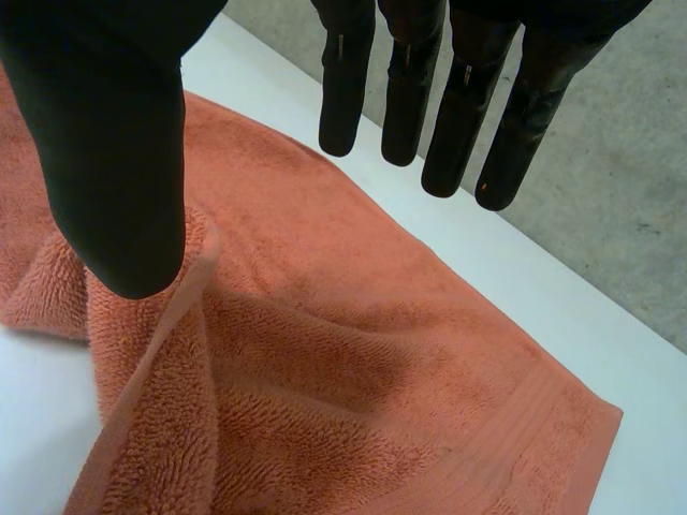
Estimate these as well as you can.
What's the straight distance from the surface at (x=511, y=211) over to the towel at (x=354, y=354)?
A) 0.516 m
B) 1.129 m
A)
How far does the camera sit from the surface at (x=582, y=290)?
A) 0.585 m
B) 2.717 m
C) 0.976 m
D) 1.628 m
A)
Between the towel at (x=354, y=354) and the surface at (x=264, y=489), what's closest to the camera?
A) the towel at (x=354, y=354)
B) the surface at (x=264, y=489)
B)
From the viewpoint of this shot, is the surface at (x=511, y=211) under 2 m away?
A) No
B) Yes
B)
